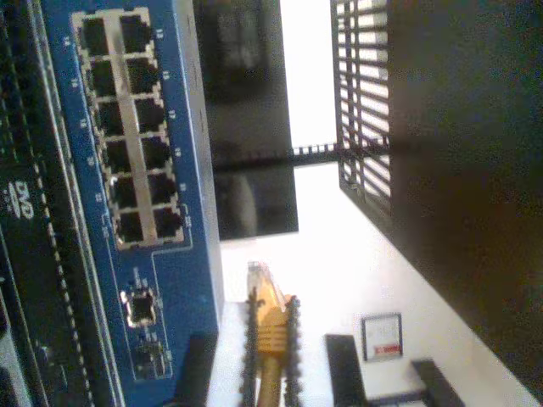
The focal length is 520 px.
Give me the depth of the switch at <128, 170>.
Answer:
About 19.2 cm.
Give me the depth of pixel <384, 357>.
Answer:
About 329.7 cm.
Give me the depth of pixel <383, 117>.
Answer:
About 43.8 cm.
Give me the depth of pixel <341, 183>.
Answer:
About 62.2 cm.
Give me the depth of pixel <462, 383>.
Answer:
About 322.1 cm.
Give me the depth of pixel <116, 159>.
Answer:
About 19.0 cm.
